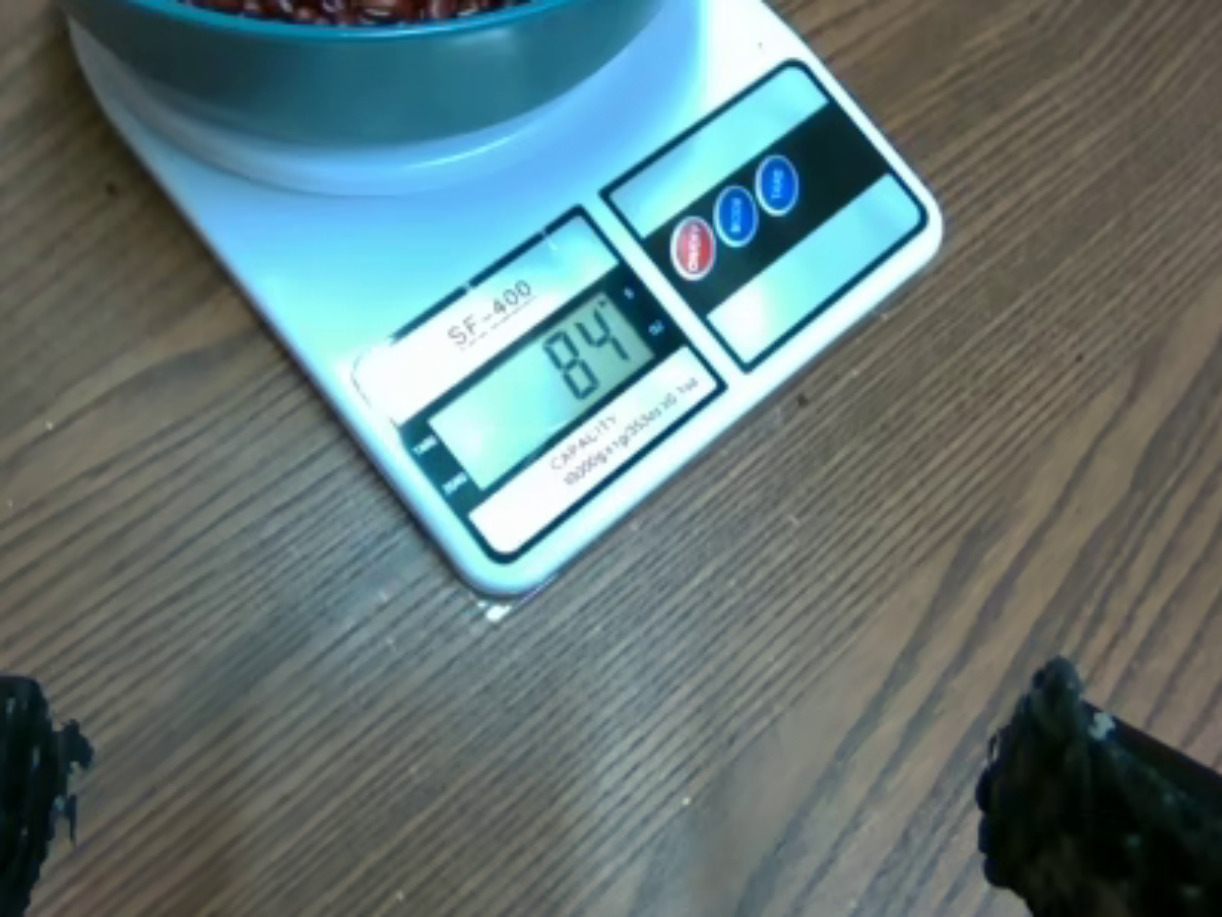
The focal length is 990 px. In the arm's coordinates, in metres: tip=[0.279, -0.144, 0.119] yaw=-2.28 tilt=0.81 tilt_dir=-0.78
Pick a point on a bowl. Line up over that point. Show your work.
Bowl: at (309, 83)
Going straight down, the gripper lands at: (496, 741)
Offset right in the image ≈ -0.037 m
Offset up in the image ≈ 0.105 m
Image right, in the arm's axes = (cos(yaw), sin(yaw)) = (cos(-2.28), sin(-2.28)) = (-0.651, -0.759)
Image up, in the arm's axes = (-sin(yaw), cos(yaw)) = (0.759, -0.651)
Move = offset right × image right + offset up × image up = -0.037 × (-0.651, -0.759) + 0.105 × (0.759, -0.651) = (0.104, -0.040) m
Goal = tip + move = (0.279, -0.144) + (0.104, -0.040) = (0.383, -0.184) m
Distance to move = √(0.104² + (-0.040)²) = 0.111 m
Lined up already (within 0.02 m)? 0.111 ≥ 0.02, so no
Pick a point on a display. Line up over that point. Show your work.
Display: at (574, 364)
Going straight down, the gripper lands at: (496, 741)
Offset right in the image ≈ 0.015 m
Offset up in the image ≈ 0.082 m
Image right, in the arm's axes = (cos(yaw), sin(yaw)) = (cos(-2.28), sin(-2.28)) = (-0.651, -0.759)
Image up, in the arm's axes = (-sin(yaw), cos(yaw)) = (0.759, -0.651)
Move = offset right × image right + offset up × image up = 0.015 × (-0.651, -0.759) + 0.082 × (0.759, -0.651) = (0.052, -0.065) m
Goal = tip + move = (0.279, -0.144) + (0.052, -0.065) = (0.331, -0.209) m
Distance to move = √(0.052² + (-0.065)²) = 0.083 m
Lined up already (within 0.02 m)? 0.083 ≥ 0.02, so no
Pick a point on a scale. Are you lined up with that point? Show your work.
Scale: at (547, 287)
Going straight down, the gripper lands at: (496, 741)
Offset right in the image ≈ 0.008 m
Offset up in the image ≈ 0.099 m
Image right, in the arm's axes = (cos(yaw), sin(yaw)) = (cos(-2.28), sin(-2.28)) = (-0.651, -0.759)
Image up, in the arm's axes = (-sin(yaw), cos(yaw)) = (0.759, -0.651)
Move = offset right × image right + offset up × image up = 0.008 × (-0.651, -0.759) + 0.099 × (0.759, -0.651) = (0.070, -0.071) m
Goal = tip + move = (0.279, -0.144) + (0.070, -0.071) = (0.349, -0.215) m
Distance to move = √(0.070² + (-0.071)²) = 0.100 m
Lined up (within 0.02 m)? 0.100 ≥ 0.02, so no
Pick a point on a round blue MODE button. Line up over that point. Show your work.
Round blue MODE button: at (775, 172)
Going straight down, the gripper lands at: (496, 741)
Offset right in the image ≈ 0.066 m
Offset up in the image ≈ 0.134 m
Image right, in the arm's axes = (cos(yaw), sin(yaw)) = (cos(-2.28), sin(-2.28)) = (-0.651, -0.759)
Image up, in the arm's axes = (-sin(yaw), cos(yaw)) = (0.759, -0.651)
Move = offset right × image right + offset up × image up = 0.066 × (-0.651, -0.759) + 0.134 × (0.759, -0.651) = (0.059, -0.137) m
Goal = tip + move = (0.279, -0.144) + (0.059, -0.137) = (0.338, -0.281) m
Distance to move = √(0.059² + (-0.137)²) = 0.149 m
Lined up already (within 0.02 m)? 0.149 ≥ 0.02, so no
